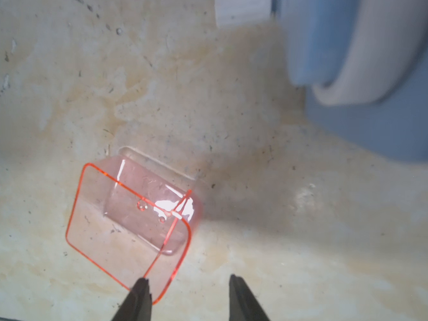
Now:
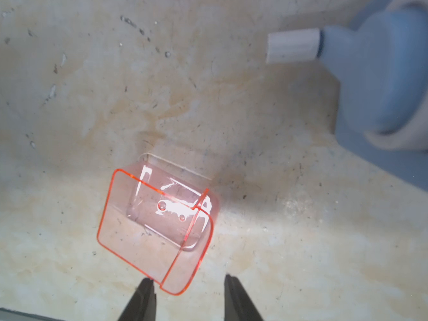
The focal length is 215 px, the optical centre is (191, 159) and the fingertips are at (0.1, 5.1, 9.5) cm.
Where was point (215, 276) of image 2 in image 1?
[190, 274]
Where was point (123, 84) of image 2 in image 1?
[76, 68]
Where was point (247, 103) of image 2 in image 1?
[208, 81]
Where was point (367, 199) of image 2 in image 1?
[347, 182]
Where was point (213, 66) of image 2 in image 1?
[168, 40]
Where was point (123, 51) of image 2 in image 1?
[72, 32]
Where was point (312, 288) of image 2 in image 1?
[293, 283]
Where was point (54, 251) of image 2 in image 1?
[25, 253]
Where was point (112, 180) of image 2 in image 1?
[81, 176]
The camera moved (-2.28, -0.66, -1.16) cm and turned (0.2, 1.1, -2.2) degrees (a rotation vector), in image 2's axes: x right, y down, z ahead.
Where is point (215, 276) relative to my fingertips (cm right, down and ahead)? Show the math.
Same point in image 1: (190, 274)
Lens distortion: small
With the camera's turn undone = (190, 274) rotated by (-0.2, -1.1, 2.2) degrees = (181, 275)
Disparity in x = 181 − 215 = -34 px
Pixels from centre = 181 − 191 = -10 px
Depth = (focal length × move right − pixels from centre × move ahead) / disparity = (215 × (-2.28) − (-10) × (-1.16)) / (-34) = (-490.2 − 11.6) / (-34) = -501.8 / (-34) = 14.8 cm
Right of the camera ≈ 1.7 cm
Down from the camera ≈ 7.5 cm
Offset = (right, down, depth) − fingertips = (1.7, 7.5, 14.8) − (0.1, 5.1, 9.5) = (1.6, 2.4, 5.3) cm
Between the fingers? no
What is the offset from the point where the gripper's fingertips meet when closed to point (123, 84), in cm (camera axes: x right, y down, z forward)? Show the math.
Same point in image 1: (76, 68)
Lens distortion: small
With the camera's turn undone = (76, 68) rotated by (-0.2, -1.1, 2.2) degrees = (74, 63)
Disparity in x = 74 − 123 = -49 px
Pixels from centre = 74 − 191 = -117 px
Depth = (focal length × move right − pixels from centre × move ahead) / disparity = (215 × (-2.28) − (-117) × (-1.16)) / (-49) = (-490.2 − 135.72) / (-49) = -625.92 / (-49) = 12.8 cm
Right of the camera ≈ -4.1 cm
Down from the camera ≈ -4.2 cm
Offset = (right, down, depth) − fingertips = (-4.1, -4.2, 12.8) − (0.1, 5.1, 9.5) = (-4.2, -9.3, 3.3) cm
Between the fingers? no
